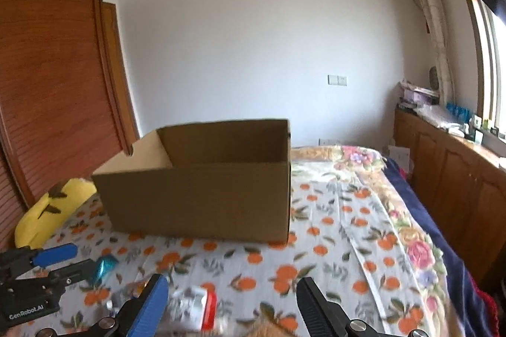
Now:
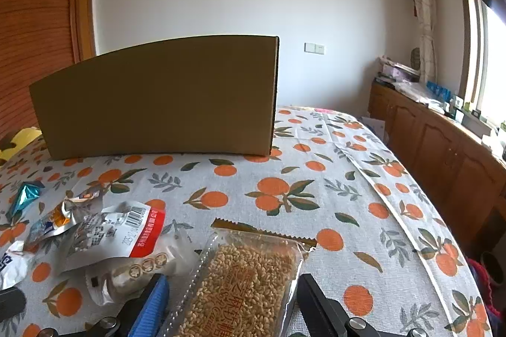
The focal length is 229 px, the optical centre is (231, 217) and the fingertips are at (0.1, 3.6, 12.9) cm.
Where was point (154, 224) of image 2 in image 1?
[211, 305]
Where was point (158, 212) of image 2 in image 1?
[212, 295]
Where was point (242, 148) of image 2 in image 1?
[266, 239]
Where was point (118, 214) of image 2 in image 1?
[188, 299]
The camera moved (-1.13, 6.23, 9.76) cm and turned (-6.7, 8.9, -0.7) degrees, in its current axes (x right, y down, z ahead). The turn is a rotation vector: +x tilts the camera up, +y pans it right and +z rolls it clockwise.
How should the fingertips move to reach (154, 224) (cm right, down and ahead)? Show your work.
Same point in image 1: (211, 305)
Lens distortion: too large to triangulate
Estimated depth ≈ 14.1 cm
Right of the camera ≈ -5.0 cm
Down from the camera ≈ 0.4 cm
From the fingertips = (right, down, depth) − fingertips = (-5.0, 0.4, 14.1) − (0.1, 3.6, 12.9) = (-5.1, -3.2, 1.2) cm
Is that point where the fingertips would close? no
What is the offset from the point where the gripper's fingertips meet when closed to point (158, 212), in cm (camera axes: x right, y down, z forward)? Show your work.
Same point in image 1: (212, 295)
Lens distortion: too large to triangulate
Estimated depth ≈ 15.5 cm
Right of the camera ≈ -5.1 cm
Down from the camera ≈ -0.4 cm
From the fingertips = (right, down, depth) − fingertips = (-5.1, -0.4, 15.5) − (0.1, 3.6, 12.9) = (-5.2, -4.0, 2.6) cm
Is that point where the fingertips would close? no
